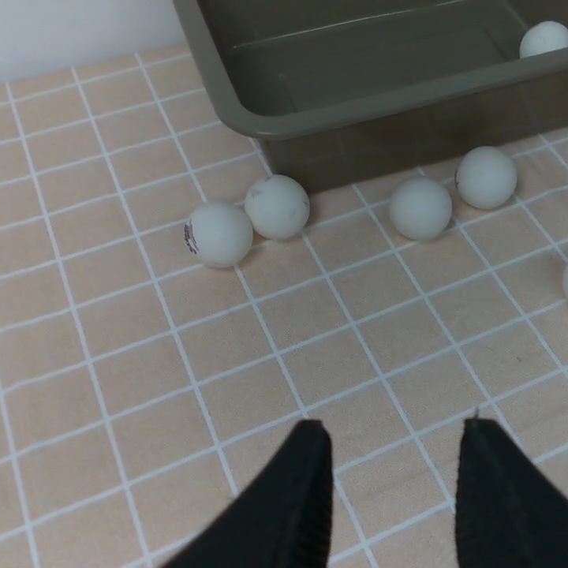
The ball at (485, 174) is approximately 1.5in in width.
